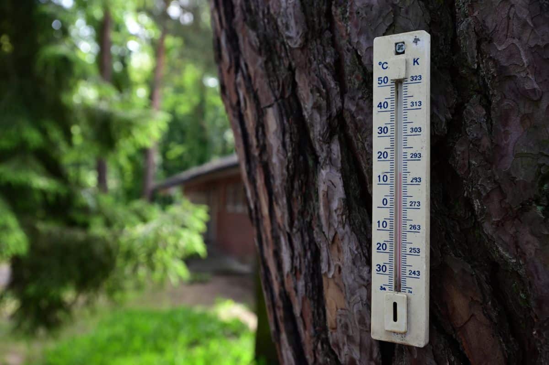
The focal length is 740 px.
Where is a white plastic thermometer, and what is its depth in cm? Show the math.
Location: (400, 186)
Edges: (400, 342), (402, 33)
Span in pixels = √((402 - 400)² + (342 - 33)²) = 309 px
Real span ≈ 19.7 cm
Depth = focal length · real span / span in pixels = 740 · 19.7 / 309 = 47.2 cm
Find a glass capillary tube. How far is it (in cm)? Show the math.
Location: (398, 185)
Edges: (398, 80), (398, 291)
Span in pixels = 291 - 80 = 211 px
Real span ≈ 13.4 cm
Depth = focal length · real span / span in pixels = 740 · 13.4 / 211 = 47.0 cm
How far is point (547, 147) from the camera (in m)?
0.459
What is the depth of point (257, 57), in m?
0.495
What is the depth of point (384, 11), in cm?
47.6
